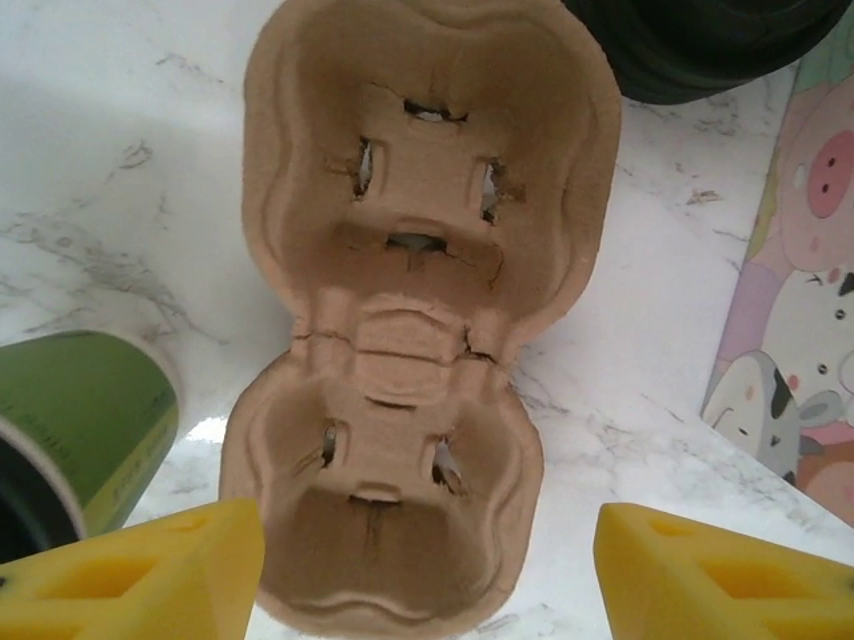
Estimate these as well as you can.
Input: Say the green cup at pixel (87, 396) is blown leftward. Does it drift toward the middle or the edge of the image?
Output: The edge.
Input: If one sentence says the black lid at pixel (36, 526) is not left of centre and another says the black lid at pixel (36, 526) is not right of centre, which sentence is wrong, the second or the first?
Output: The first.
Input: From the camera's view, is it false that the black lid at pixel (36, 526) is to the left of the gripper?
Output: No.
